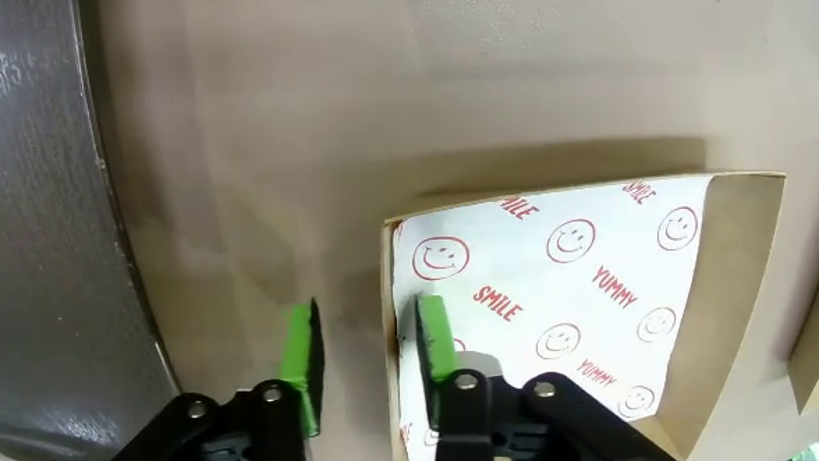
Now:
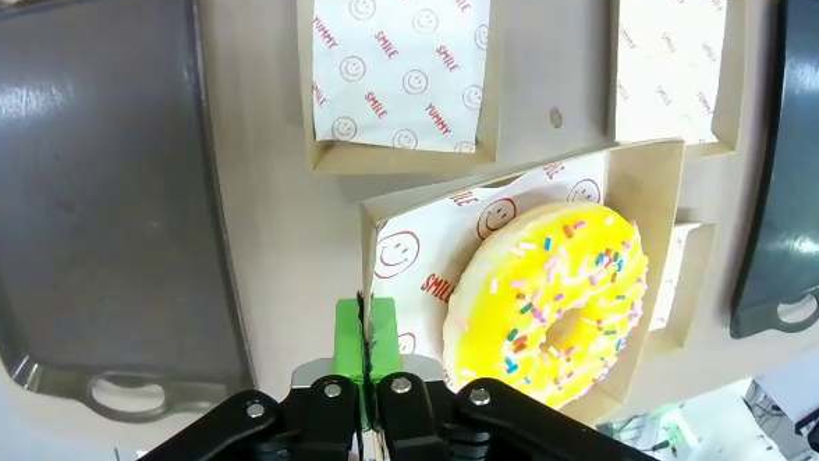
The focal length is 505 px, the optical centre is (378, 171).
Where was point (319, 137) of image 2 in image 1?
out of view
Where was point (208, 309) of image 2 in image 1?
[117, 343]
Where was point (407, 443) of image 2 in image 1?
on the gripper
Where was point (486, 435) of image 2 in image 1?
on the gripper
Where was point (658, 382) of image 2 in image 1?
out of view
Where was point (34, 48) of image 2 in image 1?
out of view
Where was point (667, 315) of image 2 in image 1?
out of view
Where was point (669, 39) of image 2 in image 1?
out of view
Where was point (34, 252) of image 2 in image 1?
out of view
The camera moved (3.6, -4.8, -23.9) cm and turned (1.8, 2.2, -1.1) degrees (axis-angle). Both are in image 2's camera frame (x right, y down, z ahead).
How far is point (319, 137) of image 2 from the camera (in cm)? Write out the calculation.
Match in image 1: out of view, so can't triangulate
Estimated depth ≈ 36.4 cm
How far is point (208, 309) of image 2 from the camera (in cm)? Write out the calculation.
Match in image 1: (117, 343)
Lens distortion: too large to triangulate
Estimated depth ≈ 40.4 cm
